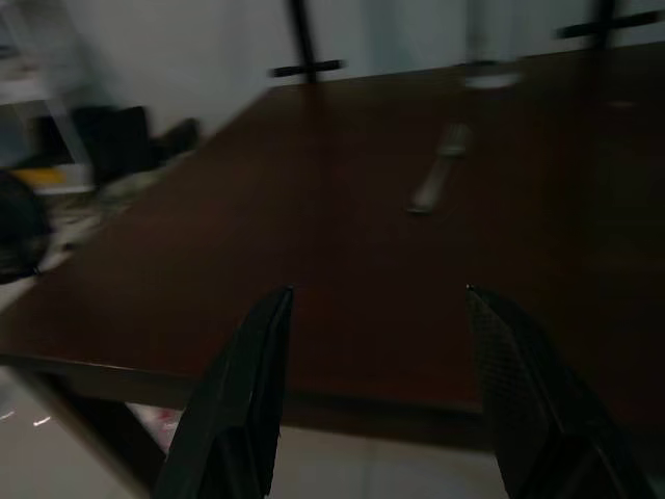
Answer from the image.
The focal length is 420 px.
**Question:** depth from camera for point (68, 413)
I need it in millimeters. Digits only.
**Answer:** 374

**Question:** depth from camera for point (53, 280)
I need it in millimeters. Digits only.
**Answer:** 386

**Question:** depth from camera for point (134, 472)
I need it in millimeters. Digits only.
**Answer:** 432

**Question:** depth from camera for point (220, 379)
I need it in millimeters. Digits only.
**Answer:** 75

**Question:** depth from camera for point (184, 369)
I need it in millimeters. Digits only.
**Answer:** 268

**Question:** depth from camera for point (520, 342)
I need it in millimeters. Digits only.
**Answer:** 80

